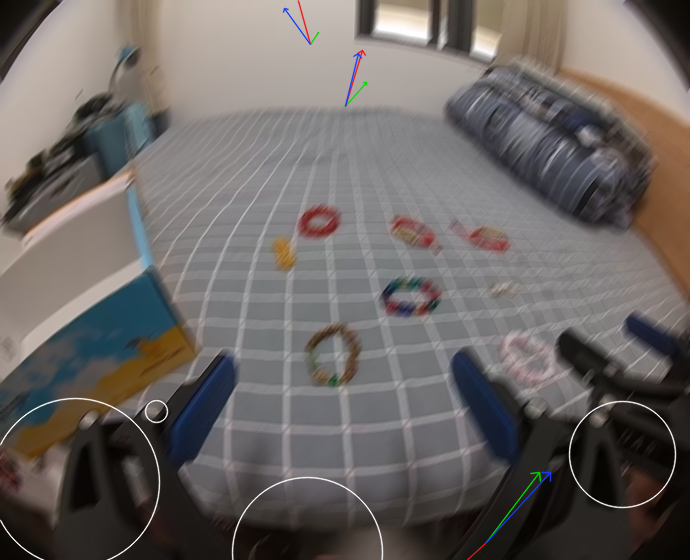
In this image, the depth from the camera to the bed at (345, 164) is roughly 0.660 m.
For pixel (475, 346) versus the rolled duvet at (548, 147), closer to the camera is pixel (475, 346).
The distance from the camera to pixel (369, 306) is 0.290 m.
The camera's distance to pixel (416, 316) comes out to 0.283 m.
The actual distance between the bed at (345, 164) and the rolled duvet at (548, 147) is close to 0.617 m.
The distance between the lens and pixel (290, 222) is 0.415 m.
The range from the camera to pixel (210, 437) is 0.174 m.
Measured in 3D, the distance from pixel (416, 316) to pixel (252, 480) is 0.229 m.
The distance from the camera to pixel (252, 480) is 0.155 m.
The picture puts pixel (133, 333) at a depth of 0.163 m.
